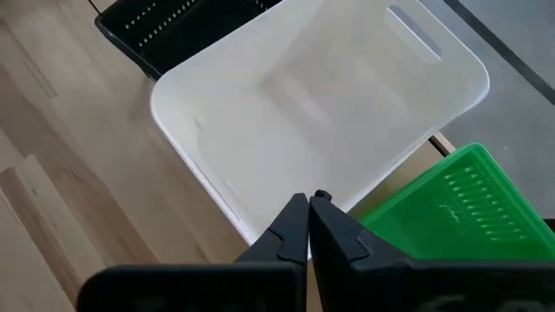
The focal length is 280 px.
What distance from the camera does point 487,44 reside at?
4.816ft

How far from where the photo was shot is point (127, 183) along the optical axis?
31.8 cm

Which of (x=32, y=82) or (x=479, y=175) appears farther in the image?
(x=32, y=82)

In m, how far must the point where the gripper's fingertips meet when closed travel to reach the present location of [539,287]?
0.08

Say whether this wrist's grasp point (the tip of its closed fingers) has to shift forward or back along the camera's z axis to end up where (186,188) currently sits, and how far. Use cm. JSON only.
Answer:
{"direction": "forward", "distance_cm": 21.4}

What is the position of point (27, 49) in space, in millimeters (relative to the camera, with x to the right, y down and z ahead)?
(-320, -134, 349)

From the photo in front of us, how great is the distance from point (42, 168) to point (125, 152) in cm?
8.9

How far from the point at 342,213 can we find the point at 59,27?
453mm

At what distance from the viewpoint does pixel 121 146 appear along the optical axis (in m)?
0.33

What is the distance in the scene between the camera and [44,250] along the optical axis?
29.3 cm

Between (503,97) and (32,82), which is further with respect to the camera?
(503,97)

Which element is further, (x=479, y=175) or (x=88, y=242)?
(x=88, y=242)

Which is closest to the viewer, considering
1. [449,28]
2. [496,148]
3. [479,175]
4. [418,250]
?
[479,175]

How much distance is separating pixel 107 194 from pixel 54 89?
151 mm

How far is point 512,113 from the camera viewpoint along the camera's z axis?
4.508ft

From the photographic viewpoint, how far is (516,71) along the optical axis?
1.44m

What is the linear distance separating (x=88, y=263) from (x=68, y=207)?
65 mm

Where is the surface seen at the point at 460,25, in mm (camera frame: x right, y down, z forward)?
(942, -701, 1482)

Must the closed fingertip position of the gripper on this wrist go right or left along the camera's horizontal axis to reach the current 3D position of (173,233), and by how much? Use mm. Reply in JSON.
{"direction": "left", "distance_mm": 131}

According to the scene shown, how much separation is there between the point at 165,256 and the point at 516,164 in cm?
157.1

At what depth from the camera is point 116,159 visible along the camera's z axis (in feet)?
1.06

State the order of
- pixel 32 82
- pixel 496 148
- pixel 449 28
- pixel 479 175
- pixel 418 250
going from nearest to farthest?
pixel 479 175 → pixel 418 250 → pixel 32 82 → pixel 496 148 → pixel 449 28

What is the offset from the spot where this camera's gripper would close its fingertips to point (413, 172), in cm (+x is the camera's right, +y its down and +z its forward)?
(14.9, 0.1, 23.3)

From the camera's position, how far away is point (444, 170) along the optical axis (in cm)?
27.6

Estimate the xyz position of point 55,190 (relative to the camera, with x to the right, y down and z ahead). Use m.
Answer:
(-0.253, 0.037, 0.309)

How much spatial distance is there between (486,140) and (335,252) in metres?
1.56

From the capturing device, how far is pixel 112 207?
310 mm
